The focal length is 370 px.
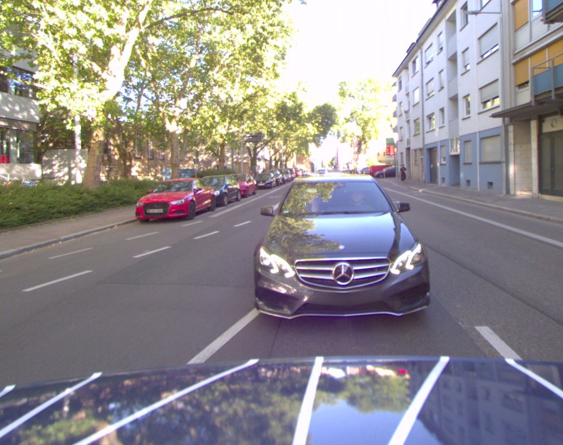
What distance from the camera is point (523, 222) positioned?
10.3 m

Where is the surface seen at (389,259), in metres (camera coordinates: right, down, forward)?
(1.07, 0.34, 3.60)

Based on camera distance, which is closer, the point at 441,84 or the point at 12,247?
the point at 12,247

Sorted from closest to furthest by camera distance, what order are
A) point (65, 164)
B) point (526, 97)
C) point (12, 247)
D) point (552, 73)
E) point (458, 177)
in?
point (12, 247), point (552, 73), point (526, 97), point (458, 177), point (65, 164)

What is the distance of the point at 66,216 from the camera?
13.4m

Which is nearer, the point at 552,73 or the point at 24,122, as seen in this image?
the point at 552,73

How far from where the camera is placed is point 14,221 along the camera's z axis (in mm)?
11418

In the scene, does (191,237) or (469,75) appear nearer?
(191,237)

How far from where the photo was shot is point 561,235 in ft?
27.2

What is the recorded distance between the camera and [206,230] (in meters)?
11.4

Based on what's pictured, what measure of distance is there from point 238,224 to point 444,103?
20259 mm

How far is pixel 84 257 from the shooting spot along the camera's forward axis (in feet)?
28.1

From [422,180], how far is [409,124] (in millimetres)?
7970

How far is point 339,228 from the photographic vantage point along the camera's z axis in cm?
452

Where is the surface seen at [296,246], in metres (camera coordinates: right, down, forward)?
(0.18, 0.23, 3.95)

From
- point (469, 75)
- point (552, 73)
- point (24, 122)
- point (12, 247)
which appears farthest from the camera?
point (24, 122)

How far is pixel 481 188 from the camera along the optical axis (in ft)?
64.4

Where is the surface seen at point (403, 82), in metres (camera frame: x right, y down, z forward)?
(13.56, -15.44, 37.97)

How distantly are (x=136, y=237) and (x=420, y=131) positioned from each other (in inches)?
1106

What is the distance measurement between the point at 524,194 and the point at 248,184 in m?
14.9

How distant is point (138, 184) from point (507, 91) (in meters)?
18.8

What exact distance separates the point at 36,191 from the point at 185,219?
222 inches

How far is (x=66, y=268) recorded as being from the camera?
25.1ft
